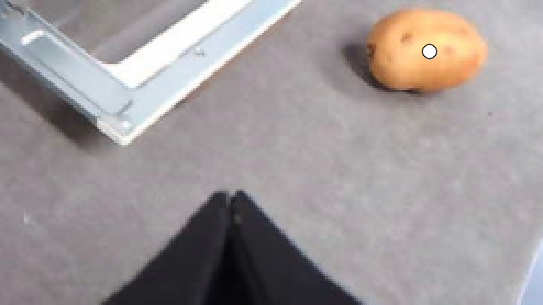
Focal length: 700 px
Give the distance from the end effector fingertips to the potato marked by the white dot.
~40.5 centimetres

